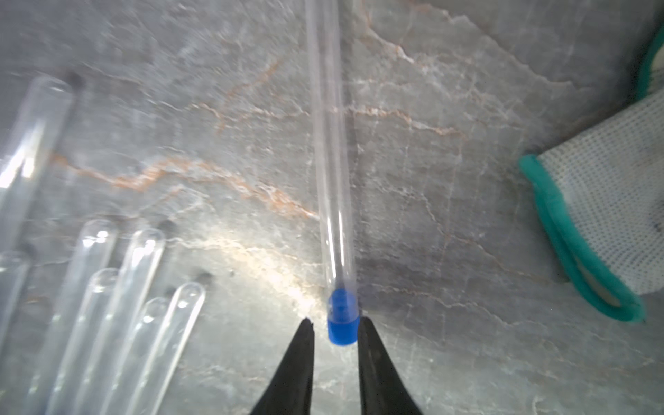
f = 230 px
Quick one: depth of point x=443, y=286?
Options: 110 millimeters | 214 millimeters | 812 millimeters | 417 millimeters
110 millimeters
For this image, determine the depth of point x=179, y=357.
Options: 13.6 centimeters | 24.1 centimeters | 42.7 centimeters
13.6 centimeters
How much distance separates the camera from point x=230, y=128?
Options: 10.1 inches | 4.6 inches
4.6 inches
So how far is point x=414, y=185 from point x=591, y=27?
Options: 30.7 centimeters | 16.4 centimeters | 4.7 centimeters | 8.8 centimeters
8.8 centimeters
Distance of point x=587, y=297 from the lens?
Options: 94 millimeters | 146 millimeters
94 millimeters
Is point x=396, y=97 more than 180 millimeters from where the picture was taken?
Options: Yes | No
No
